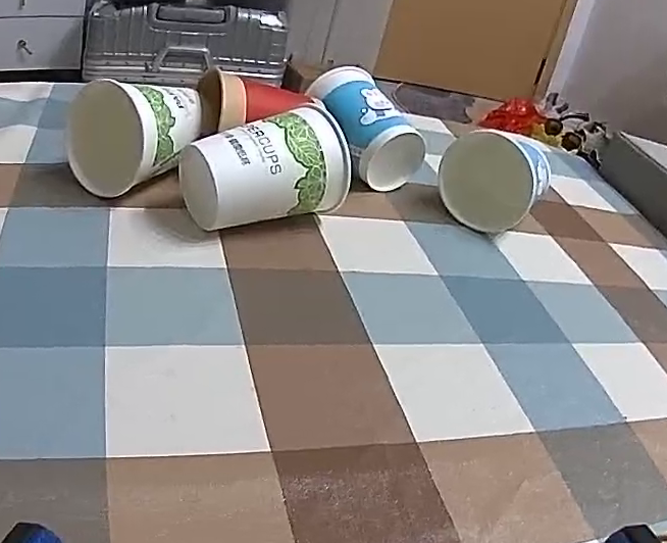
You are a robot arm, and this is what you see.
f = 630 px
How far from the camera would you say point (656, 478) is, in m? about 0.27 m
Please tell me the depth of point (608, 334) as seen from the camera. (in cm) about 37 cm
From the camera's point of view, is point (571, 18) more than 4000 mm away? no
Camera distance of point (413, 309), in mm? about 339 mm
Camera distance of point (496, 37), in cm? about 228 cm
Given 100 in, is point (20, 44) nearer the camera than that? yes
